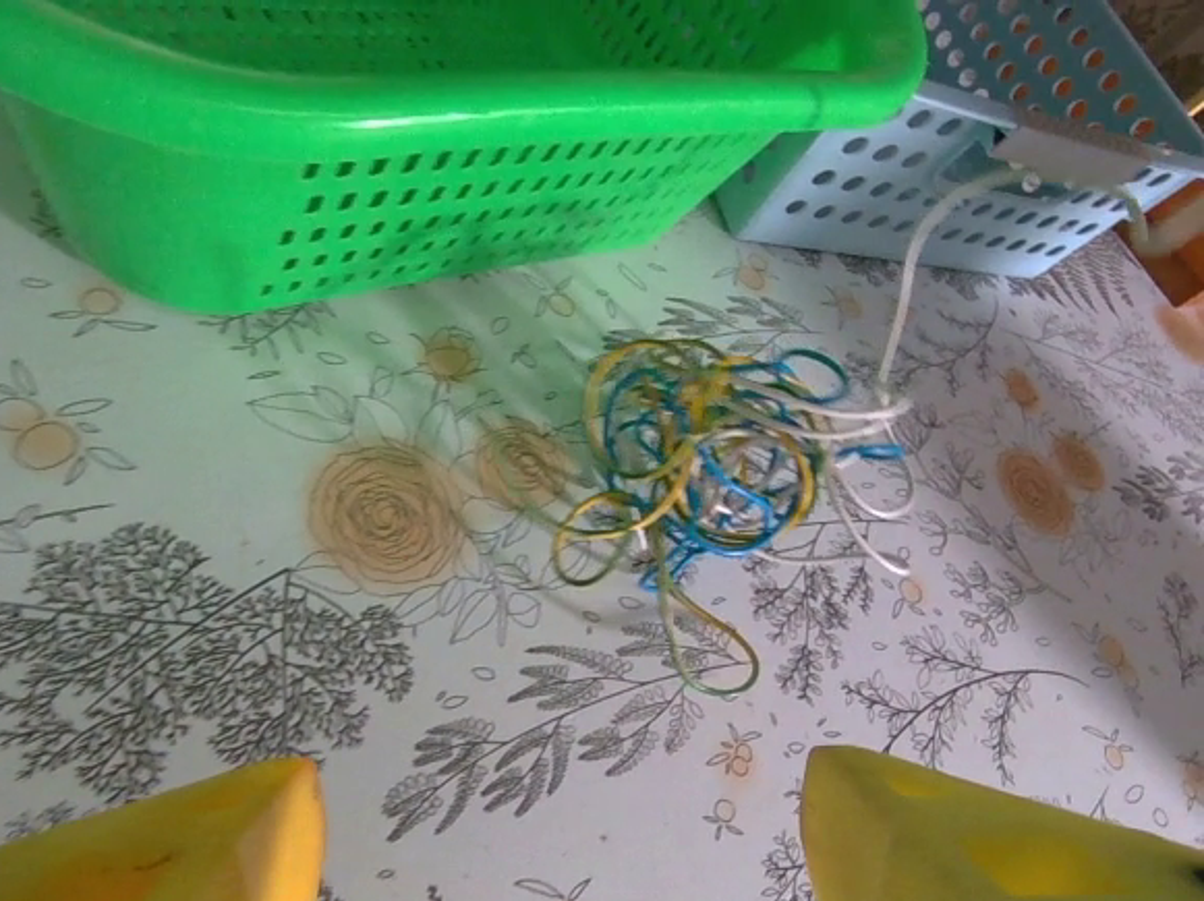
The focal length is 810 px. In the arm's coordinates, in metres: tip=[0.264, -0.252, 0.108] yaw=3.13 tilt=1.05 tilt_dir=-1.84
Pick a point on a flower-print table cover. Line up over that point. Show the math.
Flower-print table cover: at (189, 622)
Going straight down, the gripper lands at: (384, 879)
Gap right in the picture: about -0.048 m
Gap up in the picture: about 0.048 m
Picture right, in the arm's axes = (cos(yaw), sin(yaw)) = (cos(3.13), sin(3.13)) = (-1.000, 0.012)
Picture up, in the arm's axes = (-sin(yaw), cos(yaw)) = (-0.012, -1.000)
Move = gap right * picture right + gap up * picture up = -0.048 * (-1.000, 0.012) + 0.048 * (-0.012, -1.000) = (0.047, -0.049) m
Goal = tip + move = (0.264, -0.252) + (0.047, -0.049) = (0.311, -0.301) m
Length of the move = sqrt(0.047^2 + (-0.049)^2) = 0.068 m
Lined up before moving (within 0.02 m)? 0.068 >= 0.02, so no
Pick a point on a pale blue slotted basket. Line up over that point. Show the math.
Pale blue slotted basket: at (1041, 125)
Going straight down, the gripper lands at: (384, 879)
Gap right in the picture: about 0.179 m
Gap up in the picture: about 0.227 m
Picture right, in the arm's axes = (cos(yaw), sin(yaw)) = (cos(3.13), sin(3.13)) = (-1.000, 0.012)
Picture up, in the arm's axes = (-sin(yaw), cos(yaw)) = (-0.012, -1.000)
Move = gap right * picture right + gap up * picture up = 0.179 * (-1.000, 0.012) + 0.227 * (-0.012, -1.000) = (-0.182, -0.225) m
Goal = tip + move = (0.264, -0.252) + (-0.182, -0.225) = (0.082, -0.477) m
Length of the move = sqrt((-0.182)^2 + (-0.225)^2) = 0.289 m
Lined up before moving (within 0.02 m)? 0.289 >= 0.02, so no
